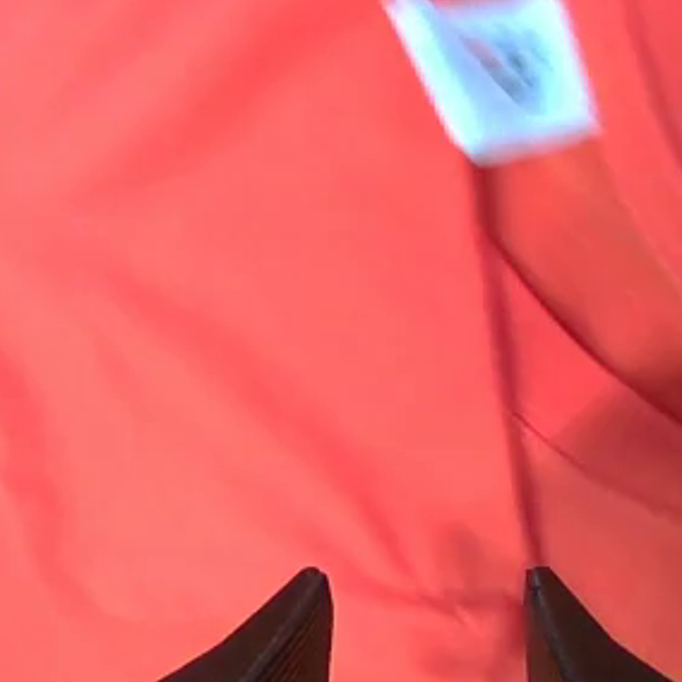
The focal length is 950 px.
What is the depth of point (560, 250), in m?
0.169
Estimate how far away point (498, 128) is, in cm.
15.5
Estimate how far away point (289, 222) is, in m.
0.195
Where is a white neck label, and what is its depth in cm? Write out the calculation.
Position in the image: (493, 54)
Endpoints: (423, 82), (572, 35)
Apparent size = sqrt((572 - 423)^2 + (82 - 35)^2) = 156 px
Physical size ≈ 2.5 cm
Depth = focal length * physical size / apparent size = 950 * 2.5 / 156 = 15.2 cm
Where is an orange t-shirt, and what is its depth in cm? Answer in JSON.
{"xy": [114, 306], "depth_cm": 22.8}
